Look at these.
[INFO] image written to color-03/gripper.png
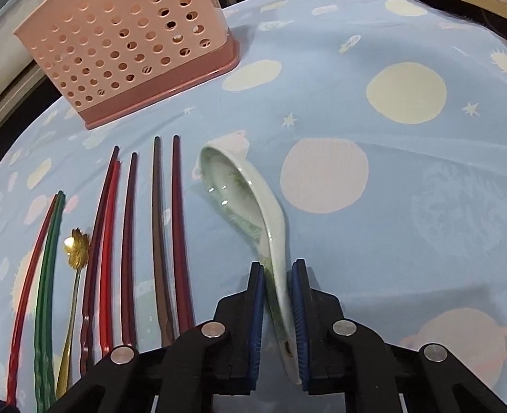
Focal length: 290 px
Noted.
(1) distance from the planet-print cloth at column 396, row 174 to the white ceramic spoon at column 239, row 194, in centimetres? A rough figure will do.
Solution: 8 cm
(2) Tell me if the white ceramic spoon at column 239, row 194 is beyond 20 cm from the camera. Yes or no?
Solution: No
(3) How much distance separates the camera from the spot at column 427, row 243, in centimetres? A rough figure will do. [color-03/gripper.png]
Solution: 11 cm
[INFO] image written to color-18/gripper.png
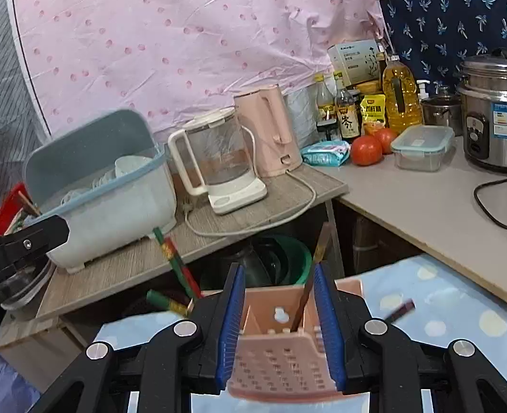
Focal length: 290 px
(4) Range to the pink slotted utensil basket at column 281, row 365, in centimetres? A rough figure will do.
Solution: 27 cm
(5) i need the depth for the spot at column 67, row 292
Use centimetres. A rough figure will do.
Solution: 58 cm
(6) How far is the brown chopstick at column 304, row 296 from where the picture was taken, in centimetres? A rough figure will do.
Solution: 29 cm
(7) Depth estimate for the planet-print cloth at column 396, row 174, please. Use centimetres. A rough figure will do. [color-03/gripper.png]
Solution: 13 cm
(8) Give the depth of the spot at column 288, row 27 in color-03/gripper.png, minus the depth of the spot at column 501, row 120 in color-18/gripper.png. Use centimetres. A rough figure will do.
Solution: -19 cm
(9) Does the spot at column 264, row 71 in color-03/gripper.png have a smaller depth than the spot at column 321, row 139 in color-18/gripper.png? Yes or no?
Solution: Yes
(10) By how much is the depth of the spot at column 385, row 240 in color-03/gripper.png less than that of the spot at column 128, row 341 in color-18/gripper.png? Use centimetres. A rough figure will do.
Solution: 36 cm
